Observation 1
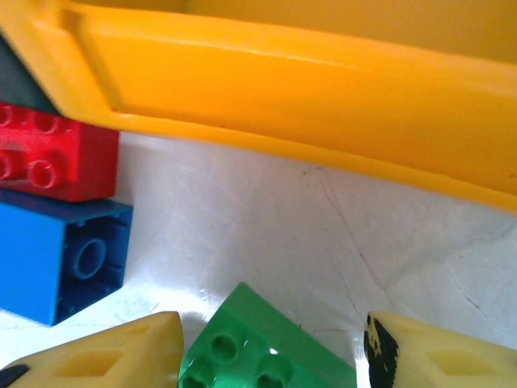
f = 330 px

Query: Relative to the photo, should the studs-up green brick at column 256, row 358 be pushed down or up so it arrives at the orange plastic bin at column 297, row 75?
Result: up
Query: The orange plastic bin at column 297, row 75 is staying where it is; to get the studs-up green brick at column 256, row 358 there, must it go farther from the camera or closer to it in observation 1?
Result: closer
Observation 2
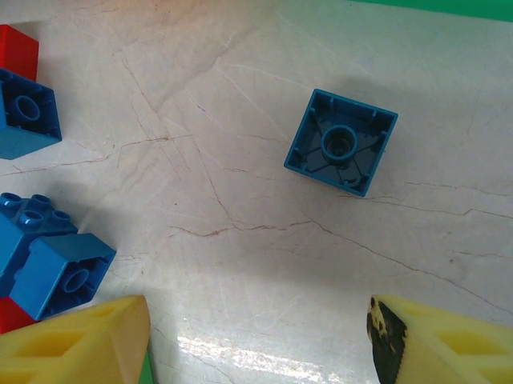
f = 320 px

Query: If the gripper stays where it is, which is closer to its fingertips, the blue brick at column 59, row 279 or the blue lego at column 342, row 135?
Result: blue lego
